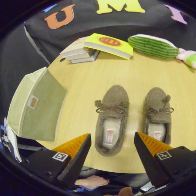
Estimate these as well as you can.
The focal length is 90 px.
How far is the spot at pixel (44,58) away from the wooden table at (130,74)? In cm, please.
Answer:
107.4
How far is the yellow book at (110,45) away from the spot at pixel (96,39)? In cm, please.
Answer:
9.0
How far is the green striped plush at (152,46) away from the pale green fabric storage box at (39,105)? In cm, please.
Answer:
57.7
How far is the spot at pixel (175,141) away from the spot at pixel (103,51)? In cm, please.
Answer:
69.8
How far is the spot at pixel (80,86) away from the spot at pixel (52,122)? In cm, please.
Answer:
22.5
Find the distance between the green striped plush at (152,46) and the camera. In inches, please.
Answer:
12.6
